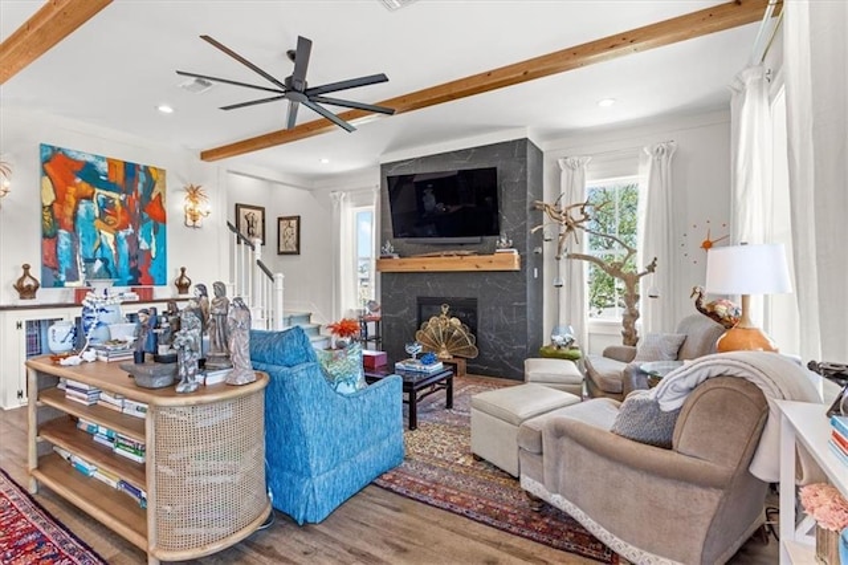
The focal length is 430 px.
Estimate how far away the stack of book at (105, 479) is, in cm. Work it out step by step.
Edges: (92, 472), (118, 487)
Physical span ≈ 15.7 cm
Span in the image = √((118 - 92)² + (487 - 472)²) = 30 px
Depth = focal length × physical span / span in the image = 430 × 15.7 / 30 = 225.0 cm
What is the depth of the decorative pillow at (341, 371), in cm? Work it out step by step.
Edges: (338, 348), (347, 394)
Physical span ≈ 26.8 cm
Span in the image = √((347 - 338)² + (394 - 348)²) = 47 px
Depth = focal length × physical span / span in the image = 430 × 26.8 / 47 = 245.2 cm
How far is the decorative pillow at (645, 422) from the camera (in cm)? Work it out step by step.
Edges: (618, 409), (675, 424)
Physical span ≈ 24.2 cm
Span in the image = √((675 - 618)² + (424 - 409)²) = 59 px
Depth = focal length × physical span / span in the image = 430 × 24.2 / 59 = 176.4 cm
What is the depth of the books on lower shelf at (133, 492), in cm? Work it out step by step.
Edges: (117, 481), (146, 505)
Physical span ≈ 18.4 cm
Span in the image = √((146 - 117)² + (505 - 481)²) = 38 px
Depth = focal length × physical span / span in the image = 430 × 18.4 / 38 = 208.2 cm
